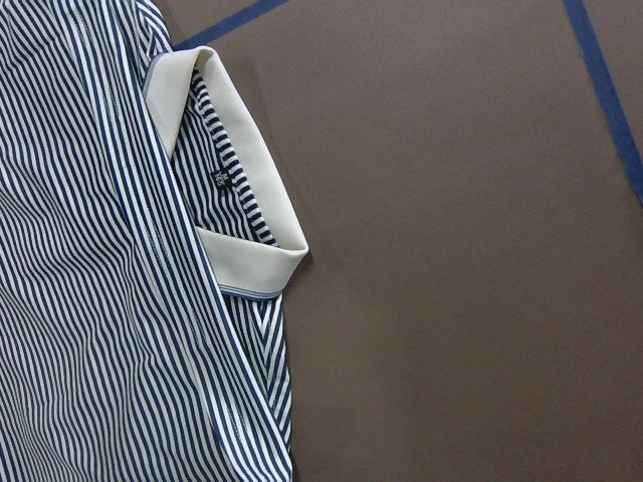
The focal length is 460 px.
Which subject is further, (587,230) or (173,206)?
(173,206)

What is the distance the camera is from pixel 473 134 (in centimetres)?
28.3

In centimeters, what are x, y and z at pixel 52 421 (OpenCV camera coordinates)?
(-21.6, 14.6, 37.1)

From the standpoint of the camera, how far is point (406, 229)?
0.296m

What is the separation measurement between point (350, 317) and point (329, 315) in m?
0.014

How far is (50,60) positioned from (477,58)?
1.039 ft

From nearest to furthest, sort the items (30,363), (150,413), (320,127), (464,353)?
(464,353) → (320,127) → (150,413) → (30,363)

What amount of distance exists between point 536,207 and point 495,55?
0.094 m

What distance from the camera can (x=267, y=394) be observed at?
0.324m

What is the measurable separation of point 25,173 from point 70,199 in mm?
48

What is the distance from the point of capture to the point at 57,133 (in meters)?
0.363

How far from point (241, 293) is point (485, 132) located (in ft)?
0.617

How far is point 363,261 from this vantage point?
11.97 inches

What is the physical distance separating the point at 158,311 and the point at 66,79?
0.632ft

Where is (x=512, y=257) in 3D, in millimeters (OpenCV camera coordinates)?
(114, 11, 279)

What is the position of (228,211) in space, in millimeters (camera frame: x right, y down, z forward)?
(-66, -20, 323)

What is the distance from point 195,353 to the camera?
329 millimetres

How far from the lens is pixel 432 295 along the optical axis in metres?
0.292

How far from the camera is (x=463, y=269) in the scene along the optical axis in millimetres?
287

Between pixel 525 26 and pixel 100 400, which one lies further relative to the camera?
pixel 100 400

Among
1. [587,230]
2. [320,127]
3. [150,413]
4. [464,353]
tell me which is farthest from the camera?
[150,413]

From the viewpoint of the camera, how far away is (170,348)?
13.26 inches
